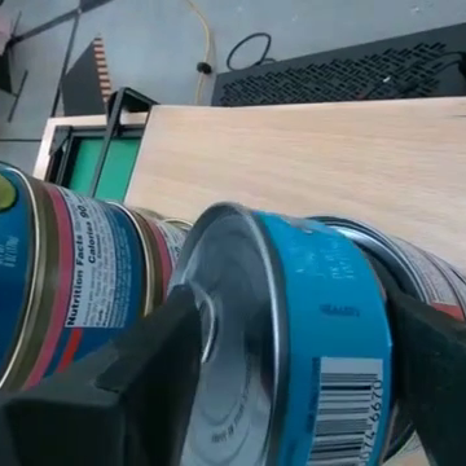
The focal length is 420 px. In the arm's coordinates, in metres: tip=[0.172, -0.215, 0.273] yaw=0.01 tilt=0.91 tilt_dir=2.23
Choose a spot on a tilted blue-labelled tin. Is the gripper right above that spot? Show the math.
Tilted blue-labelled tin: pixel (289, 343)
Going straight down, the gripper lands at: (296, 307)
Offset right in the picture ≈ 0.012 m
Offset up in the picture ≈ -0.010 m
Picture right, in the arm's axes = (cos(yaw), sin(yaw)) = (cos(0.01), sin(0.01)) = (1.000, 0.010)
Picture up, in the arm's axes = (-sin(yaw), cos(yaw)) = (-0.010, 1.000)
Move = offset right * picture right + offset up * picture up = 0.012 * (1.000, 0.010) + (-0.010) * (-0.010, 1.000) = (0.012, -0.010) m
Target = tip + move = (0.172, -0.215) + (0.012, -0.010) = (0.184, -0.225) m
Length of the move = sqrt(0.012^2 + (-0.010)^2) = 0.016 m
Lined up (within 0.02 m)? 0.016 < 0.02, so yes
